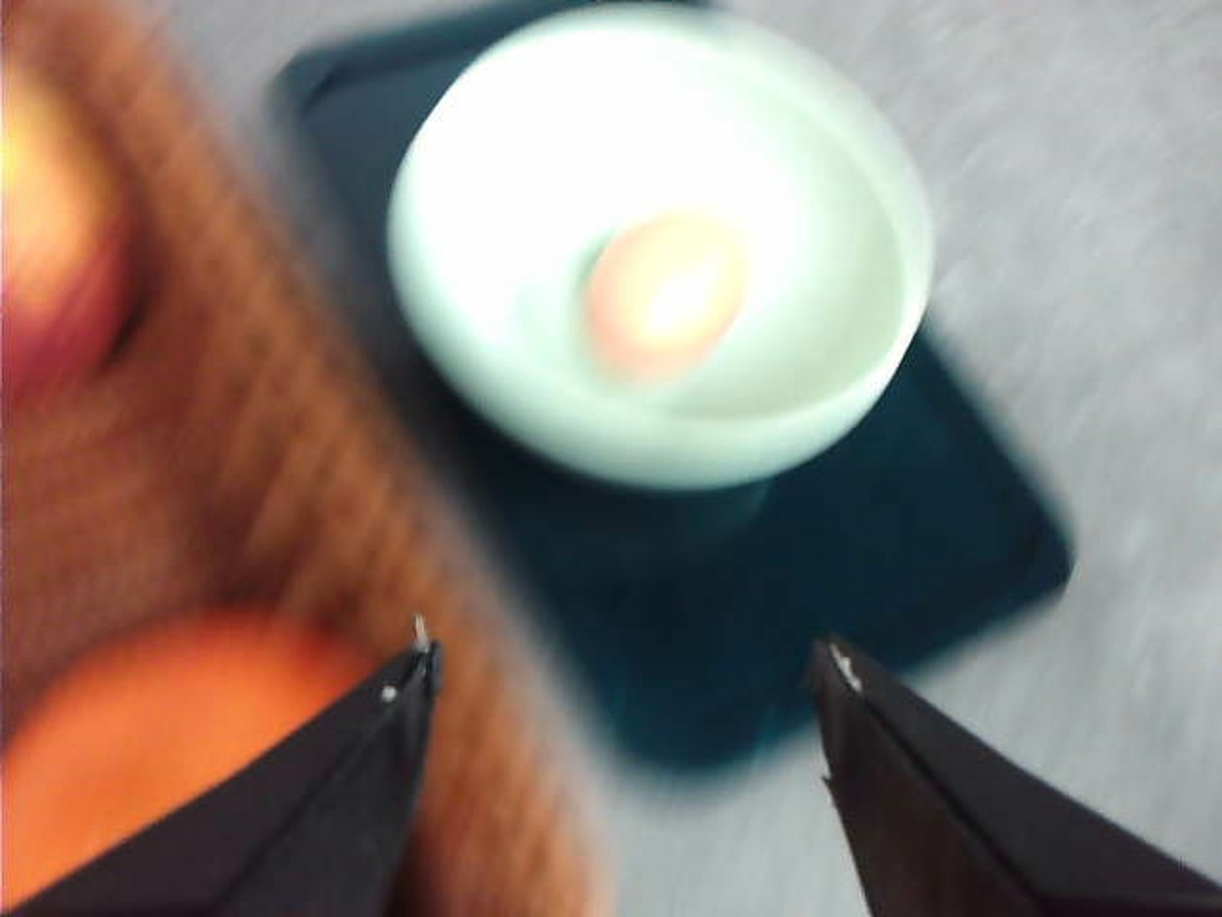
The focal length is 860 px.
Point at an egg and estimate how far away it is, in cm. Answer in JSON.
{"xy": [669, 281], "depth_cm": 26.4}
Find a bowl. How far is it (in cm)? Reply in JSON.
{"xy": [613, 115], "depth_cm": 27.1}
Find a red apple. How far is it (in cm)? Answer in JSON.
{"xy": [69, 224], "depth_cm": 19.3}
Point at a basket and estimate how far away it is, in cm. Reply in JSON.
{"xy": [235, 463], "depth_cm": 23.1}
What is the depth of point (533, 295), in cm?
26.3
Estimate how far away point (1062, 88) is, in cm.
36.2
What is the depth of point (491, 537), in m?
0.249
